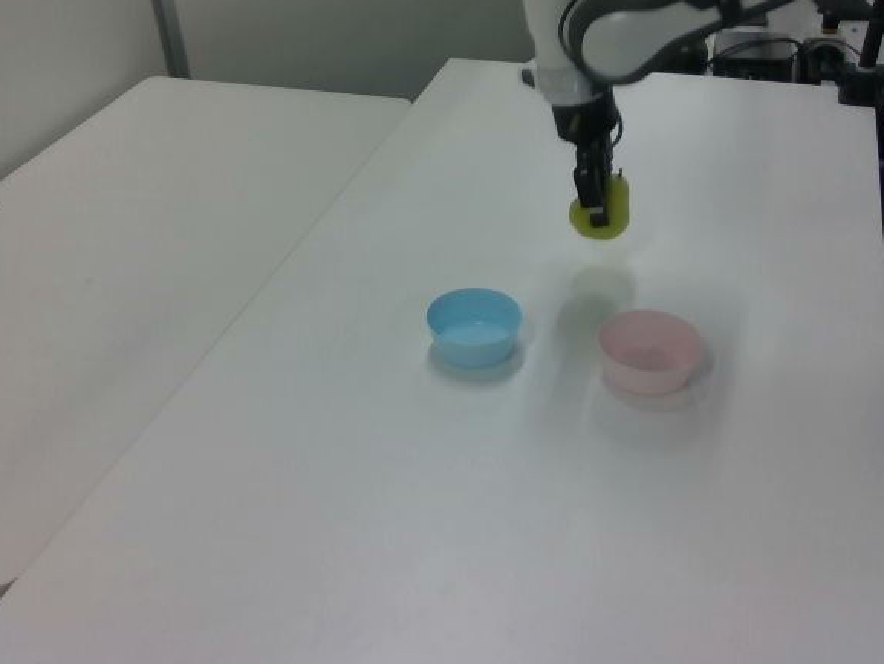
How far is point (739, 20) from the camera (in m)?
0.892
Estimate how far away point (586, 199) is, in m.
1.155
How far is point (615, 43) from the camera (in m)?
0.929
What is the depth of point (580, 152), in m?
1.134
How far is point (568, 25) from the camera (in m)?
1.032
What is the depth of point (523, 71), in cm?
115.5
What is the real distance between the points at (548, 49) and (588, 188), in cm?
17.5
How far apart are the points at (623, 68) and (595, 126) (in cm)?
16.9
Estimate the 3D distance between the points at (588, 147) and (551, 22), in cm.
16.5
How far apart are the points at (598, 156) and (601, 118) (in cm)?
5.3
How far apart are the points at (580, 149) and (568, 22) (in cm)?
16.3
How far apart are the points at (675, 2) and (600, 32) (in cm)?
7.5
